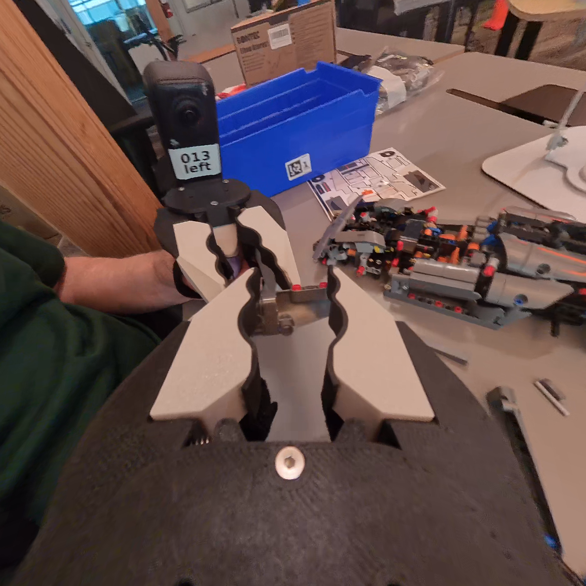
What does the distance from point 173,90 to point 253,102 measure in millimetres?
393

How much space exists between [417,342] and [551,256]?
7.22 inches

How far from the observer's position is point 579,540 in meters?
0.140

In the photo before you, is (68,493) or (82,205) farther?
(82,205)

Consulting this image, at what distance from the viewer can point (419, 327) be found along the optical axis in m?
0.233

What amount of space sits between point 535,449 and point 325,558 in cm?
21.4

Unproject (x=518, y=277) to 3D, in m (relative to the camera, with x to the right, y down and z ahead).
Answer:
(0.176, -0.012, 0.192)

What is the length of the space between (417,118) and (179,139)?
476 mm

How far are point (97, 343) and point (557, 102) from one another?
72.1 centimetres

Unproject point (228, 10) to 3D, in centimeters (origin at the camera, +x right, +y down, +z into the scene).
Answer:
(-119.9, -525.3, 456.7)

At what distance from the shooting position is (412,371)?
74 mm

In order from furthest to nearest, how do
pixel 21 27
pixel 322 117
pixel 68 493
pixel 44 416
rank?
pixel 21 27
pixel 322 117
pixel 44 416
pixel 68 493

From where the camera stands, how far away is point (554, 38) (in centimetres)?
232.0

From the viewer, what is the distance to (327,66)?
1.451 feet

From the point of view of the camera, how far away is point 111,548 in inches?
1.54

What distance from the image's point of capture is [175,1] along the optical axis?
4316 mm

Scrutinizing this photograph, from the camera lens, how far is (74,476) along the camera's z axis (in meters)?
0.050

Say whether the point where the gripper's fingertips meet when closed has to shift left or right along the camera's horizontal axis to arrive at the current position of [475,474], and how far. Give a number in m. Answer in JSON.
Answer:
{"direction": "right", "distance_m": 0.038}

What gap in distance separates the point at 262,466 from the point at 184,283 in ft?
0.622

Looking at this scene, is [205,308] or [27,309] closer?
[205,308]

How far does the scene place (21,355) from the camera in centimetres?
18.2

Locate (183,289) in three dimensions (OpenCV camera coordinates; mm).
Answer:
(-96, -3, 216)

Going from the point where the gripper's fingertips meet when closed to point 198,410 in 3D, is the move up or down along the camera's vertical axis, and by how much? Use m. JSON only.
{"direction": "down", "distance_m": 0.045}

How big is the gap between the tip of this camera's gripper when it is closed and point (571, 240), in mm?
205

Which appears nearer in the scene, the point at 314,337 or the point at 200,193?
the point at 200,193

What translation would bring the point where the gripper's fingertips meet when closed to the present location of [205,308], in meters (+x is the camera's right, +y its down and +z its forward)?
(-0.036, 0.021, -0.054)

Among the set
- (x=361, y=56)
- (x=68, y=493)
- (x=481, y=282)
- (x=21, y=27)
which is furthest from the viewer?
(x=361, y=56)
